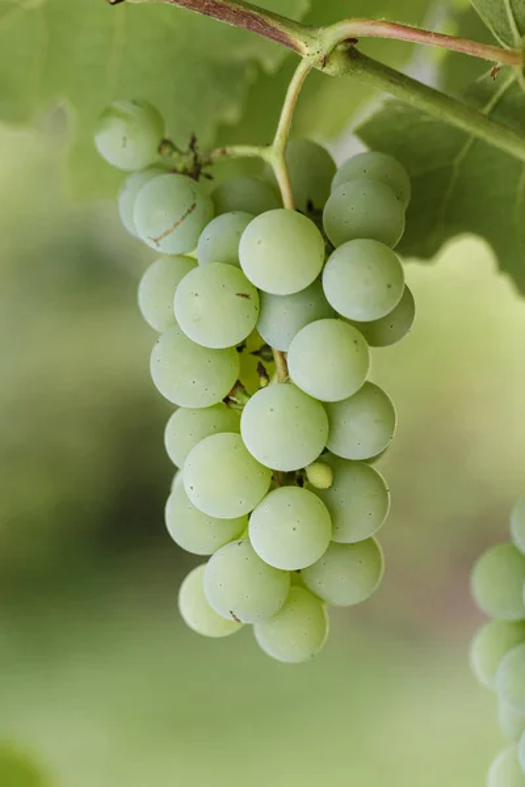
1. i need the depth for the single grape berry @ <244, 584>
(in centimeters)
23.8 centimeters or so.
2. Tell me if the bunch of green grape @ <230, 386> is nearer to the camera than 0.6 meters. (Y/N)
Y.
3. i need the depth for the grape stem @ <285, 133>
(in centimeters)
I'd say 24.2 centimeters.
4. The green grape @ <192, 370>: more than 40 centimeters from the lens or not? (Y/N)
N.
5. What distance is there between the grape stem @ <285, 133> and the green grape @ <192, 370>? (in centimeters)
About 4.6 centimeters apart.
